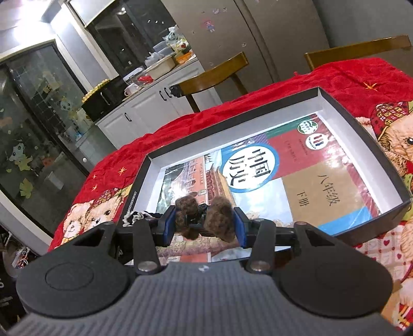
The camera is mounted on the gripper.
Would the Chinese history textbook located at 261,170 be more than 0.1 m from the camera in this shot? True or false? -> True.
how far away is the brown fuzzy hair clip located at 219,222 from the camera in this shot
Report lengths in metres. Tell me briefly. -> It's roughly 0.118 m from the lens.
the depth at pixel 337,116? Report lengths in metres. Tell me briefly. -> It's roughly 0.203 m from the lens.
